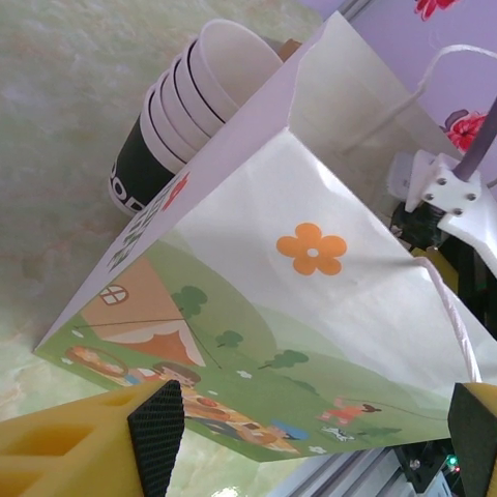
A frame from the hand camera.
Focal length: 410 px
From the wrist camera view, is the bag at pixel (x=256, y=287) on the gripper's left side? Yes.
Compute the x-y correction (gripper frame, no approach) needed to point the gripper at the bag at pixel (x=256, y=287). Left: 2.5 centimetres and down: 2.4 centimetres.
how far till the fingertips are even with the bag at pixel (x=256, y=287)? Approx. 7.0 centimetres.
